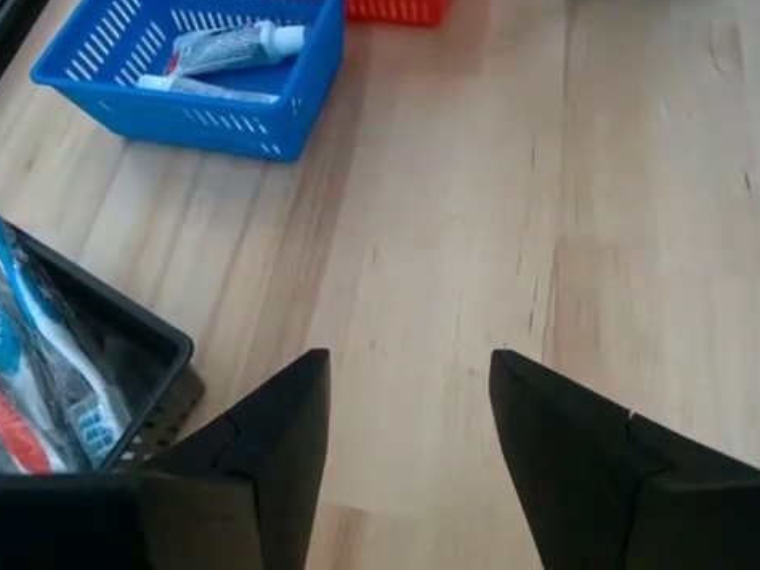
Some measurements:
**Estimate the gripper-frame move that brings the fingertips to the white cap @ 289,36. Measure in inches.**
Move 2.3 in to the left, 3.6 in up and 9.7 in forward.

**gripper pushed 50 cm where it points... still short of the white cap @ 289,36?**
no

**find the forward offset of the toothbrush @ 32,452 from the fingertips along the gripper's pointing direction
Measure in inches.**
Looks like 2.8 in.

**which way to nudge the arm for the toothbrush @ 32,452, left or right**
I'd say left.

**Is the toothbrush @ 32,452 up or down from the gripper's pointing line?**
Go down.

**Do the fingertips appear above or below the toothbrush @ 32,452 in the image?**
The fingertips appear above the toothbrush @ 32,452 in the image.

